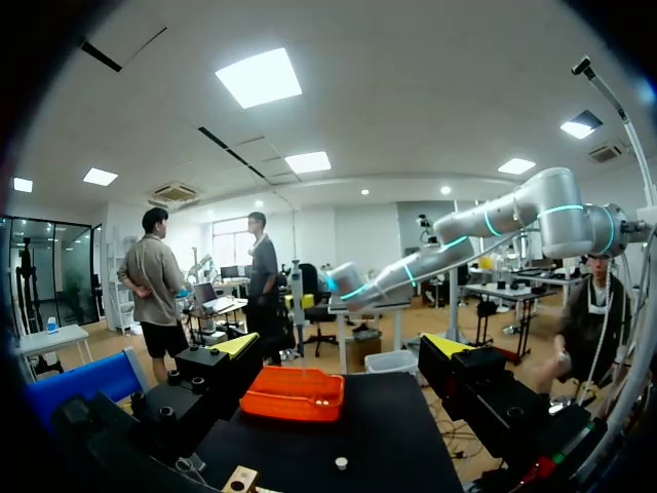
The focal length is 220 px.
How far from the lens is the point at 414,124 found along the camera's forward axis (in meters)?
2.140

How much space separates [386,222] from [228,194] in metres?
3.734

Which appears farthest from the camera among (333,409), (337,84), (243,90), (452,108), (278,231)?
(278,231)

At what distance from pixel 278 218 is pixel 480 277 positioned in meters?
5.266

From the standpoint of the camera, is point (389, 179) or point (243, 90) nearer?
point (243, 90)

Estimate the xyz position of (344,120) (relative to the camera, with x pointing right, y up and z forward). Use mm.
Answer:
(59, 1517, 2084)

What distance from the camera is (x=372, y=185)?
408.3 centimetres

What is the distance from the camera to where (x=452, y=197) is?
16.180ft

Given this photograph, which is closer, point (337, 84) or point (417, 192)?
point (337, 84)

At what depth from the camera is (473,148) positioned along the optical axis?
2.521 metres

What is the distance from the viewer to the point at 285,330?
72.54 inches

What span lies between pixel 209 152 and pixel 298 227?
10.841 ft

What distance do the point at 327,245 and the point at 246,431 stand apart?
5010 millimetres

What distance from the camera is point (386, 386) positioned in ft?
1.902

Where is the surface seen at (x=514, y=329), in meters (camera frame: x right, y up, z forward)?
(2.519, -1.033, 2.245)

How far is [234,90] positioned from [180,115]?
69.6 cm

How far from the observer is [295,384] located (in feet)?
1.858

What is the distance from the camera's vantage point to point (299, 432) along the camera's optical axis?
0.383 meters

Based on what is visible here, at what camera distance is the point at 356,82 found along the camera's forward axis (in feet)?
4.828

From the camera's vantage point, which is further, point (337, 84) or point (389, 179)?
point (389, 179)

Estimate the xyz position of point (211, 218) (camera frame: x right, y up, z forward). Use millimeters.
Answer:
(-3459, 1061, 5158)

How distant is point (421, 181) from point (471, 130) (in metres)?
1.751

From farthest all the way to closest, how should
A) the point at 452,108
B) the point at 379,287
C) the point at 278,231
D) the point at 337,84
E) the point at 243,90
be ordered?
the point at 278,231
the point at 452,108
the point at 337,84
the point at 243,90
the point at 379,287
